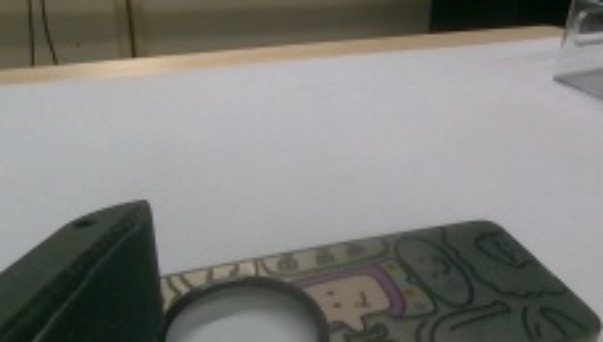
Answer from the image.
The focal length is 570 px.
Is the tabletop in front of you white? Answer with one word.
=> Yes
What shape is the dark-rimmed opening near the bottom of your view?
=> Round, like a circle
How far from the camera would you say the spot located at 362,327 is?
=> From where the picture was taken, the spot located at 362,327 is about 197 mm away.
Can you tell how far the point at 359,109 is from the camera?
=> The estimated depth of the point at 359,109 from the camera is 396 mm.
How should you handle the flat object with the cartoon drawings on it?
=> Grip it gently by its edges so you don't scratch the printed drawings.
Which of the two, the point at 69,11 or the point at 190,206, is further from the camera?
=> Of the point at 69,11 and the point at 190,206, the more remote from the camera is the point at 69,11.
